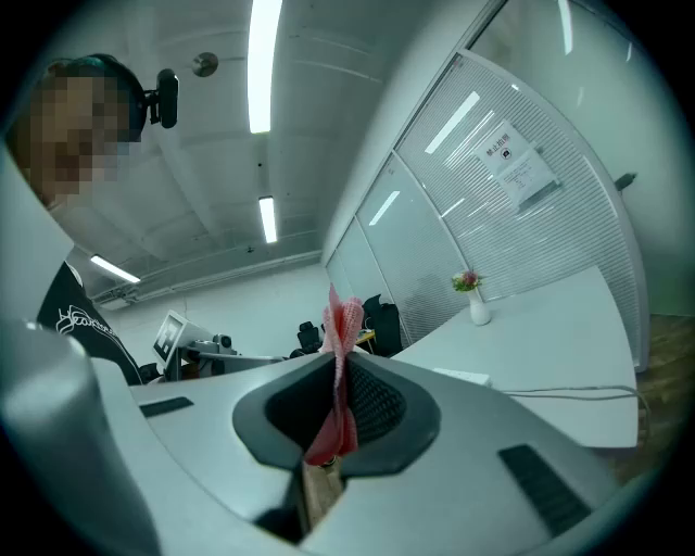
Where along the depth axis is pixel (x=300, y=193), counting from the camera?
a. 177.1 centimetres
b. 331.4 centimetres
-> b. 331.4 centimetres
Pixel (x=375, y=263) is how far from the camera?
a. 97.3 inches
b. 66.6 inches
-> a. 97.3 inches
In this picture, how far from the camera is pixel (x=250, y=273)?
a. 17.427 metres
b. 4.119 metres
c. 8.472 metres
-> b. 4.119 metres
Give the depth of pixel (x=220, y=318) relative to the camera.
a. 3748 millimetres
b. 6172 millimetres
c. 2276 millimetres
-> a. 3748 millimetres
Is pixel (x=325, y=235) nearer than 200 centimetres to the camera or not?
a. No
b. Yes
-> a. No
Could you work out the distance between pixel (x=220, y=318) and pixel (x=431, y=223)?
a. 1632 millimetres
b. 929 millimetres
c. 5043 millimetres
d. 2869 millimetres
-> c. 5043 millimetres
